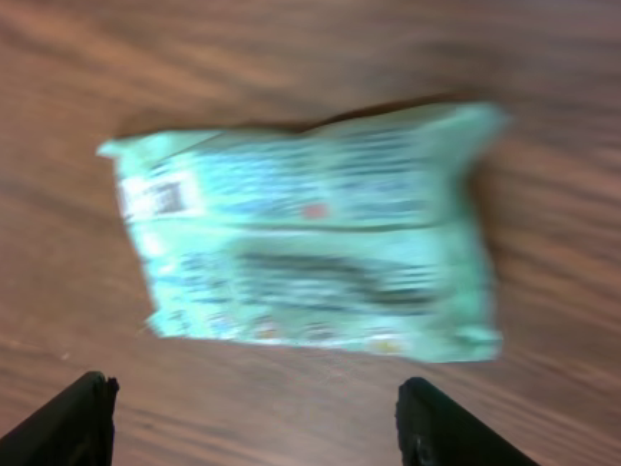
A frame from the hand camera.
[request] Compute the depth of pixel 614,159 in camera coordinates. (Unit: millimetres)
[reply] 136
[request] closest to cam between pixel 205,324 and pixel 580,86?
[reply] pixel 580,86
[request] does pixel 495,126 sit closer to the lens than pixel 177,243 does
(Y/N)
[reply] Y
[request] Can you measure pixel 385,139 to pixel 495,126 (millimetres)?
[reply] 32
